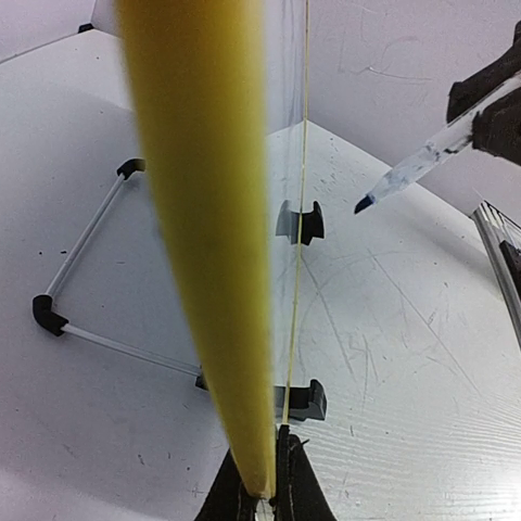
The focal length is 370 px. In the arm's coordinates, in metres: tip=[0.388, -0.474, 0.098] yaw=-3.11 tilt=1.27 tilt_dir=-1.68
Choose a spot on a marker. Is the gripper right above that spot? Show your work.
Marker: at (448, 141)
Going straight down, the gripper lands at: (191, 486)
Gap right in the picture ≈ 0.039 m
Gap up in the picture ≈ 0.079 m
Picture right, in the arm's axes = (cos(yaw), sin(yaw)) = (cos(-3.11), sin(-3.11)) = (-1.000, -0.032)
Picture up, in the arm's axes = (-sin(yaw), cos(yaw)) = (0.032, -1.000)
Move = gap right × picture right + gap up × picture up = 0.039 × (-1.000, -0.032) + 0.079 × (0.032, -1.000) = (-0.036, -0.080) m
Target = tip + move = (0.388, -0.474) + (-0.036, -0.080) = (0.352, -0.554) m
Distance to move = √((-0.036)² + (-0.080)²) = 0.088 m
Lined up (within 0.02 m)? 0.088 ≥ 0.02, so no
